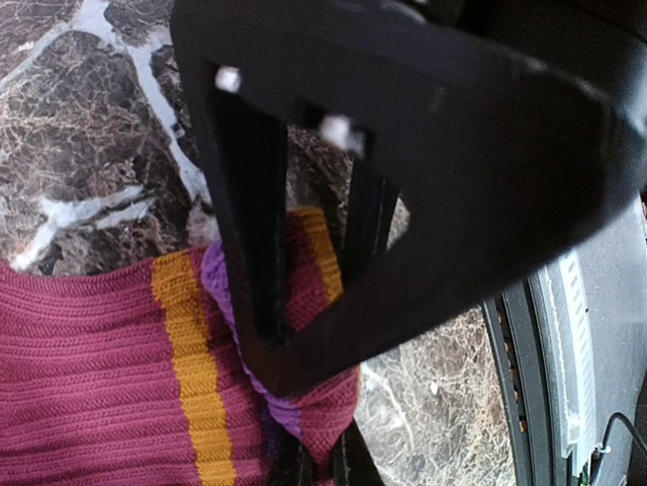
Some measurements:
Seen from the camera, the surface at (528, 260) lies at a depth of 0.023 m.
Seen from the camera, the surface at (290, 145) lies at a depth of 0.109 m.
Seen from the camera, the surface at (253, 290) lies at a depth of 0.066 m.
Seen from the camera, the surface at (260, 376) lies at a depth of 0.074 m.
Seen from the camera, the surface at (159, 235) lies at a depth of 0.087 m.
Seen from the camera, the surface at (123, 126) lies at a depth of 0.085 m.
